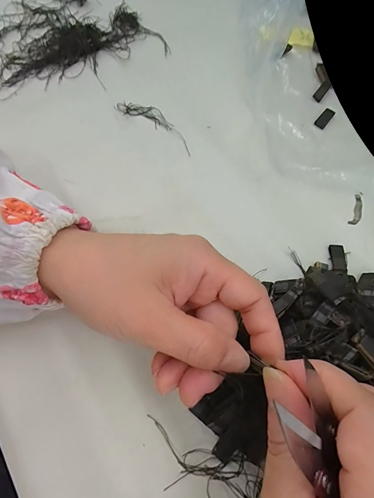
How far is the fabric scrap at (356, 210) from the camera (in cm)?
23.2
